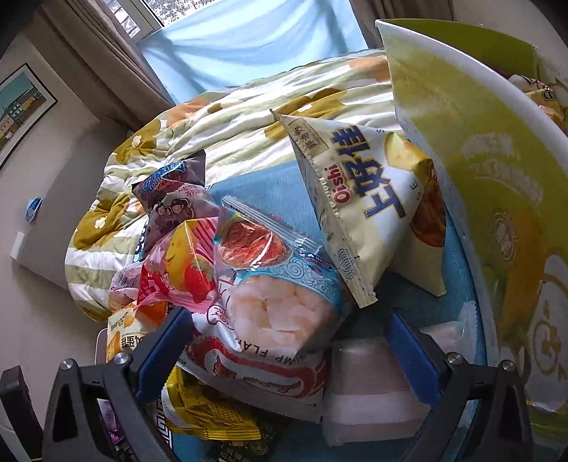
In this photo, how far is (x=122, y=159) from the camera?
88.3 centimetres

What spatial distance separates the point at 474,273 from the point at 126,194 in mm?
1044

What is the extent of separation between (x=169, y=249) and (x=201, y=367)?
0.273ft

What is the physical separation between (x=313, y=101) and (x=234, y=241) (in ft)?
2.180

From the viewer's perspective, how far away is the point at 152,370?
6.1 cm

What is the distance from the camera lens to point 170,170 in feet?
0.747

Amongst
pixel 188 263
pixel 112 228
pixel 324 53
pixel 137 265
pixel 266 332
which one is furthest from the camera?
pixel 324 53

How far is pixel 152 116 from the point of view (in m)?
1.124

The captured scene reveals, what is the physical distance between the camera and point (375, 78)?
0.596m

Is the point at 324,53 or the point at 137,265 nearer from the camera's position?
the point at 137,265

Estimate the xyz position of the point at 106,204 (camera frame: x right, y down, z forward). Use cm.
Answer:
(-79.0, -13.2, 78.1)

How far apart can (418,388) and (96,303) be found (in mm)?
973

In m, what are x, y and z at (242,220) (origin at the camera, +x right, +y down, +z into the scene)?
(-0.025, -0.006, 0.135)

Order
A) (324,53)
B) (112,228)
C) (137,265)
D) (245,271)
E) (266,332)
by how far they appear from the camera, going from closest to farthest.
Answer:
(266,332), (245,271), (137,265), (112,228), (324,53)

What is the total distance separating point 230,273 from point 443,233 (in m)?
0.128

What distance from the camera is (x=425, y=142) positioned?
15.1cm

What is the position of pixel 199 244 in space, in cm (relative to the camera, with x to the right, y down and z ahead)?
(-5.6, 0.8, 14.3)

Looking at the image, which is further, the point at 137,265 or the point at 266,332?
the point at 137,265

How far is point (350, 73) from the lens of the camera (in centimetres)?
62.1

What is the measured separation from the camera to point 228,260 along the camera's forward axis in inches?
4.87

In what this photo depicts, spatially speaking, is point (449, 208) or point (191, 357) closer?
point (191, 357)

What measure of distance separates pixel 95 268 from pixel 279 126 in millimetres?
829

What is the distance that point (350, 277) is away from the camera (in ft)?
0.325
